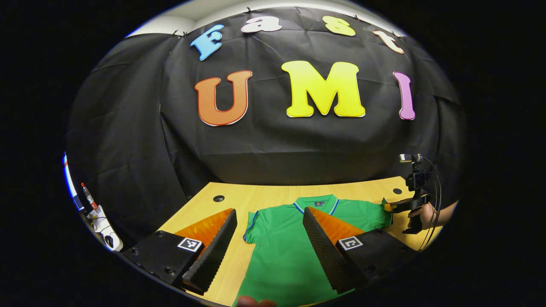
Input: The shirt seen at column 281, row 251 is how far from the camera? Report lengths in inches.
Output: 10.7
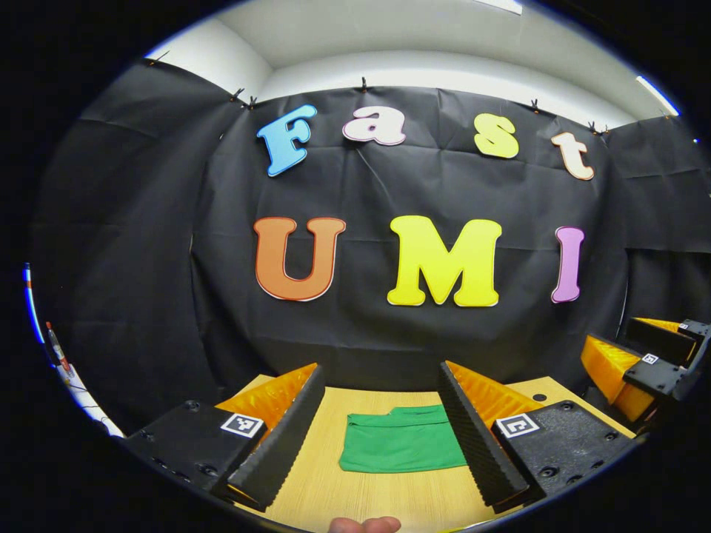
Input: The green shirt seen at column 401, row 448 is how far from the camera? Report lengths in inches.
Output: 14.9
